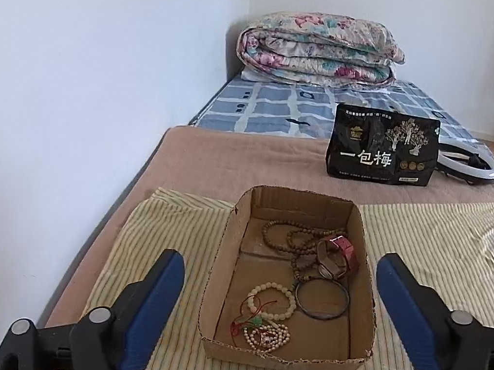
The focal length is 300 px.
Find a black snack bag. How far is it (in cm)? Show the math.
Pixel: (384, 151)
Edge pixels: (377, 182), (389, 110)
Apparent size = √((389 − 377)² + (182 − 110)²) = 73 px
Physical size ≈ 15.0 cm
Distance = focal length × physical size ÷ apparent size = 300 × 15.0 ÷ 73 = 61.6 cm
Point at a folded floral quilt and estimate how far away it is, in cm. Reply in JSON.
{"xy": [320, 49], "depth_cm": 121.0}
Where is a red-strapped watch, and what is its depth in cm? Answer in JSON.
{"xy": [340, 251], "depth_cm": 35.7}
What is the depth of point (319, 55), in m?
1.226
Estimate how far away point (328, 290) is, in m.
0.367
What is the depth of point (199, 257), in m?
0.397
